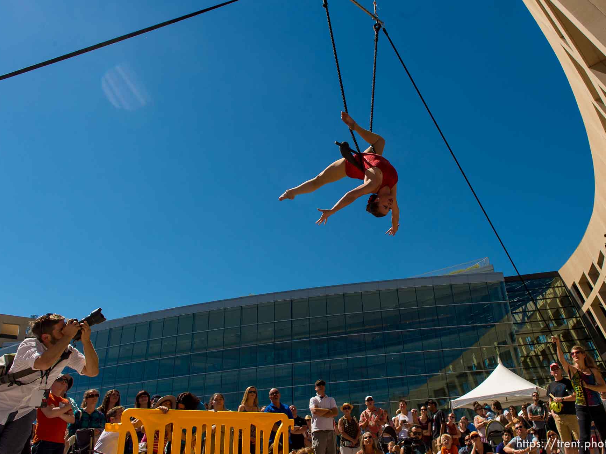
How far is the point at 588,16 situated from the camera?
4668 millimetres

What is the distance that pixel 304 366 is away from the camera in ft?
79.1

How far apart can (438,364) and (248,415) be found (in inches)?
876

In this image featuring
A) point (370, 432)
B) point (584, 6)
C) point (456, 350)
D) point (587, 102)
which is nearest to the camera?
point (584, 6)

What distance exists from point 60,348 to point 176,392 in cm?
2448

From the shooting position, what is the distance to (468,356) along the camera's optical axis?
907 inches

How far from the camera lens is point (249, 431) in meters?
2.85

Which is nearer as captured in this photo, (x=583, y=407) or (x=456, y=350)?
(x=583, y=407)

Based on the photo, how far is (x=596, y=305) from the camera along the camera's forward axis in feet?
83.6

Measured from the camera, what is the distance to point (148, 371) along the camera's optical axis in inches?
1048

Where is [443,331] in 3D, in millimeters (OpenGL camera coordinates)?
(7474, -5583, -23836)

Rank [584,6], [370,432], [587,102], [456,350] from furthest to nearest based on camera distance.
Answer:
[456,350] > [587,102] > [370,432] > [584,6]

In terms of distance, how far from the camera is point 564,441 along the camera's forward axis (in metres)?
5.70

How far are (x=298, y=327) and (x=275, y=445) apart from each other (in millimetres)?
22848

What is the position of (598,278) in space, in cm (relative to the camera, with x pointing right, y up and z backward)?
(1592, -280, -2412)

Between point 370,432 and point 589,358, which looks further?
point 370,432

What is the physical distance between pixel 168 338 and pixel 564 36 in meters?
25.3

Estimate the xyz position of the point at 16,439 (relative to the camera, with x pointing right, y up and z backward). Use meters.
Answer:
(-1.94, -1.44, -3.06)

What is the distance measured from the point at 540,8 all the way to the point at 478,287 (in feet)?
64.2

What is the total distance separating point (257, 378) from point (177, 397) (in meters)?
20.7

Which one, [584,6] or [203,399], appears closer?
[584,6]

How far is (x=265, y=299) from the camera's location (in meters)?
26.6

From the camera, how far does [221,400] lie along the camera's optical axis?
6006 mm
